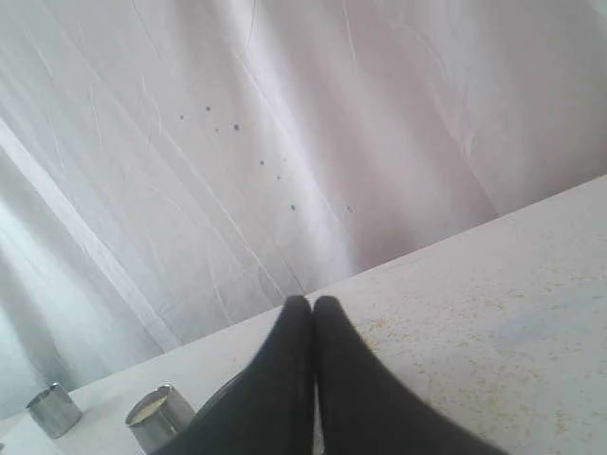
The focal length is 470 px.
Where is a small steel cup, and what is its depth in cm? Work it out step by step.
Pixel: (51, 408)
Opposite edges: (39, 394), (70, 429)
Size in the image = √((70 - 39)² + (429 - 394)²) = 47 px
Real size ≈ 9.1 cm
Distance from the camera = focal length · real size / size in the image = 470 · 9.1 / 47 = 91.0 cm
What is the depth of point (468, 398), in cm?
41.8
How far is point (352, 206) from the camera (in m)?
0.827
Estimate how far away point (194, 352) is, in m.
0.902
